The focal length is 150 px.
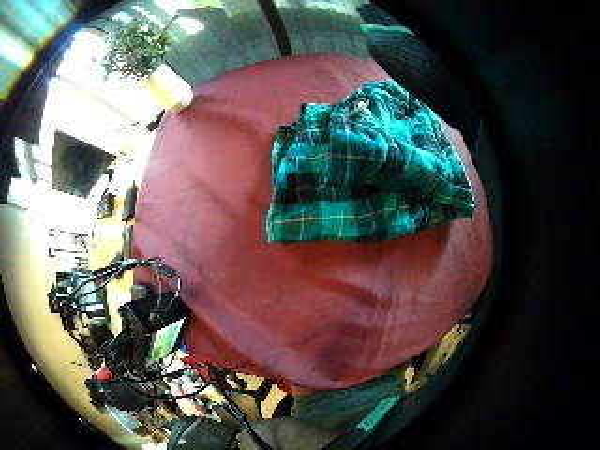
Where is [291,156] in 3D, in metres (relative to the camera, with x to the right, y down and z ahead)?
(0.042, -0.088, 0.163)

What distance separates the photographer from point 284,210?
0.153 meters

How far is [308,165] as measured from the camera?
164 millimetres

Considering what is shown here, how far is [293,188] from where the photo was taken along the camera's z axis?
0.161 meters

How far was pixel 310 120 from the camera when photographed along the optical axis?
160 mm

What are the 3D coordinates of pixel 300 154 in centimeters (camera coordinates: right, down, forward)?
(5.4, -9.2, 16.3)

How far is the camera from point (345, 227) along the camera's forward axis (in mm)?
139

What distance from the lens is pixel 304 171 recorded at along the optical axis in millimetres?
164

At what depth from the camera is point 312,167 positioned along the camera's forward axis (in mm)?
163

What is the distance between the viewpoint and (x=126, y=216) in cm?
40.6

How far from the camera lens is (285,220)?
15.1cm
